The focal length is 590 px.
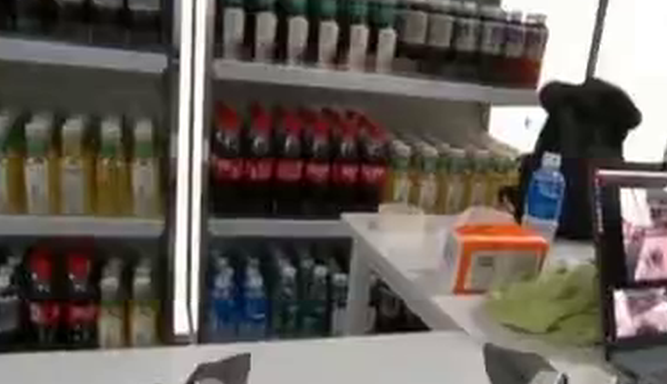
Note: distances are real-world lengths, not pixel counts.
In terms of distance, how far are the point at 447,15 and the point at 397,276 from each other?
30.51 inches

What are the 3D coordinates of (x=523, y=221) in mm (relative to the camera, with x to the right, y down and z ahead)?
(345, 54, 1052)

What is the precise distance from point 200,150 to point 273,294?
16.67 inches

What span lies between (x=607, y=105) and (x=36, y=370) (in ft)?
4.30

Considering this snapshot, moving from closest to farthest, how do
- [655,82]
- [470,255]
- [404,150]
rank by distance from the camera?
1. [470,255]
2. [404,150]
3. [655,82]

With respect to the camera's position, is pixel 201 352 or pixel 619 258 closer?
pixel 201 352

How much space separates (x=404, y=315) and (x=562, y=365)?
35.48 inches

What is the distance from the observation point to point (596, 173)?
2.403 ft

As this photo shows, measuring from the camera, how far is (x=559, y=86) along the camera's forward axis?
1.33 m

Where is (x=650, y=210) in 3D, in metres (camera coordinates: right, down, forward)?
(0.416, 0.024, 0.754)

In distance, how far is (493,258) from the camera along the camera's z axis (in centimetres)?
88.8

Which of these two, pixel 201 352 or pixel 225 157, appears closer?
pixel 201 352

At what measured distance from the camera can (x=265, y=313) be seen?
145.6 cm

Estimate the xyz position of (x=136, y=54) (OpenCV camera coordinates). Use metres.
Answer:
(-0.415, -0.287, 1.282)

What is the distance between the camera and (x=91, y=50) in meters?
1.25

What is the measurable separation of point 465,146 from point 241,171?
0.62 m

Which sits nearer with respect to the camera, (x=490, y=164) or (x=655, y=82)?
(x=490, y=164)

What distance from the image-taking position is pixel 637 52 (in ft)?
7.66

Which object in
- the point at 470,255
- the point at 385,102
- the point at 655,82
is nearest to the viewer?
the point at 470,255

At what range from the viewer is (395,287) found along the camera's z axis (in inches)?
41.00

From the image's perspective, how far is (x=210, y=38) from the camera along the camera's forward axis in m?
1.21

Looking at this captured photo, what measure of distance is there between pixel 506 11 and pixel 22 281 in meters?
1.33

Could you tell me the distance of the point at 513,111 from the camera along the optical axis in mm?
1756
